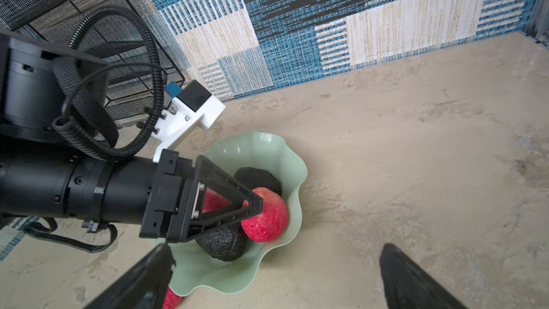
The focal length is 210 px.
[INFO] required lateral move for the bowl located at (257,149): Left
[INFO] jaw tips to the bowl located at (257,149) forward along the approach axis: 0.26 meters
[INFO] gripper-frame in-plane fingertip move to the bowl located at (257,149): Left 0.03 meters; down 0.10 meters
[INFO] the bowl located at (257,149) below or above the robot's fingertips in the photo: Above
